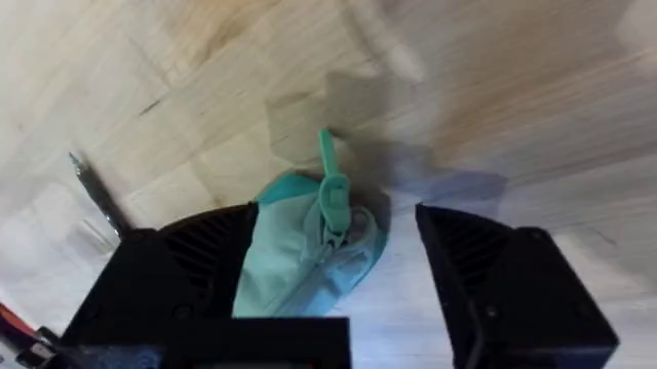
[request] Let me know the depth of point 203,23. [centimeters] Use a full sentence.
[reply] In camera coordinates, point 203,23 has a depth of 20.6 centimeters.
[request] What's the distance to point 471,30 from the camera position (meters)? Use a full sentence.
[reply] The distance between the lens and point 471,30 is 0.158 meters.
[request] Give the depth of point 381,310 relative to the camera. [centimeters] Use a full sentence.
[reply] Point 381,310 appears at a camera distance of 29.3 centimeters.
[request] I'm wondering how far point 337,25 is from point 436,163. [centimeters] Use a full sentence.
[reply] Point 337,25 lies at a distance from point 436,163 of about 8.7 centimeters.
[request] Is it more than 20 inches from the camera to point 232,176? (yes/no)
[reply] No.
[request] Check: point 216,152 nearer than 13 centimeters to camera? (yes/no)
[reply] No.
